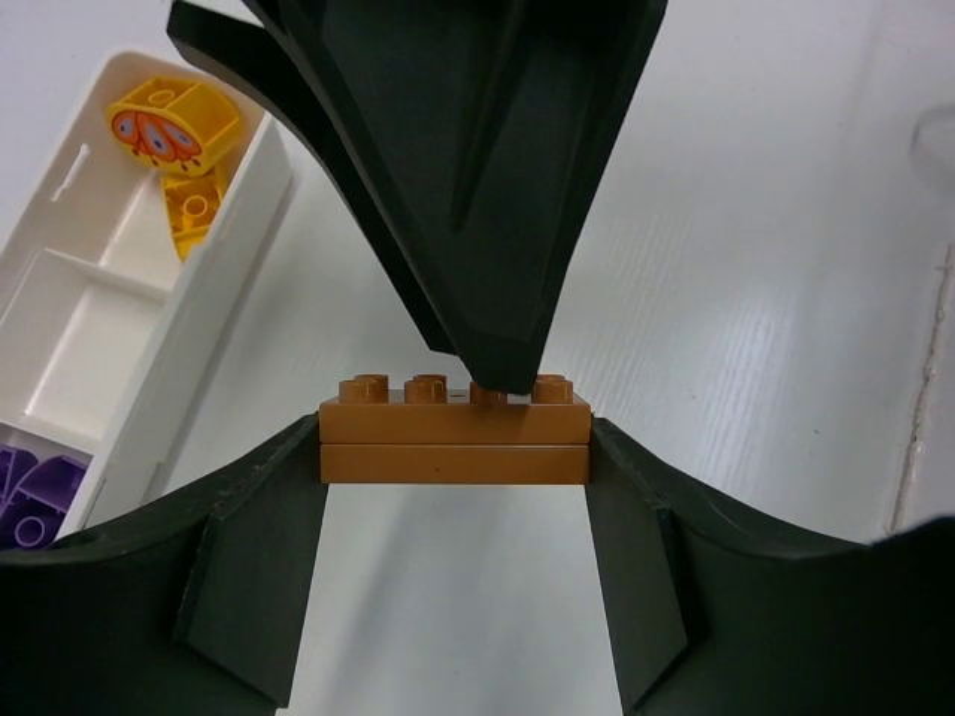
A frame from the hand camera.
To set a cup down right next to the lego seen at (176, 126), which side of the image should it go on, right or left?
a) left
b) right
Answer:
a)
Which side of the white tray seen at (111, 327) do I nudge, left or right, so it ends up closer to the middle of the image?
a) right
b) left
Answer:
b)
